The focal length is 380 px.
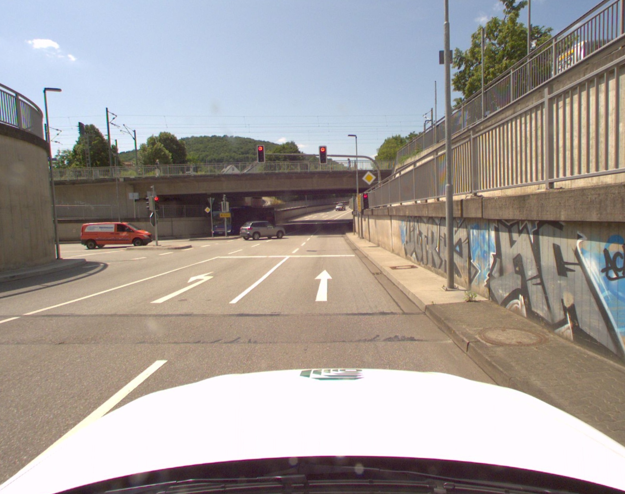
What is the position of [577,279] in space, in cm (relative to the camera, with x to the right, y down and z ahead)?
(282, 33, 398)

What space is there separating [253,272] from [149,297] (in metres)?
4.26

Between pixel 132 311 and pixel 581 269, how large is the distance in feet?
22.0

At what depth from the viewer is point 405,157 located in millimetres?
29291

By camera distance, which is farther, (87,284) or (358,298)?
(87,284)

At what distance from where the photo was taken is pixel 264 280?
10.4 m

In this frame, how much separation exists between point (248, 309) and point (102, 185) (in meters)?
39.9

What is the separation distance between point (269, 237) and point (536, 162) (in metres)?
31.5

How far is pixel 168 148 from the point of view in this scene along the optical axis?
76824 millimetres

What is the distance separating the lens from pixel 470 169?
275 inches

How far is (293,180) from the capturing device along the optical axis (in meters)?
42.9

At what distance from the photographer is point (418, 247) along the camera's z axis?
11358mm

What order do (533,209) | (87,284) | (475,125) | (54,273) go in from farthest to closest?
(54,273) > (87,284) > (475,125) > (533,209)

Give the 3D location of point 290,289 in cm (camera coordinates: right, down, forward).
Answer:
(-49, 94, 883)

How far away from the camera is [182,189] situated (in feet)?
136

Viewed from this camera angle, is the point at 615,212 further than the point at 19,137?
No

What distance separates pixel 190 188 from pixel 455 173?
37.7 metres

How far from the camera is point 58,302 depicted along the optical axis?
25.8 ft

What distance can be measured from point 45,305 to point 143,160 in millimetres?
68959

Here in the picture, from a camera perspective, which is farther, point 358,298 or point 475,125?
point 358,298

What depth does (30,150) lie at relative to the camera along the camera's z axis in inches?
548

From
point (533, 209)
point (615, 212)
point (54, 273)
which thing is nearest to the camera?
point (615, 212)

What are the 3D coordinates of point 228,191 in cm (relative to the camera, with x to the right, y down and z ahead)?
(-912, -615, 4215)
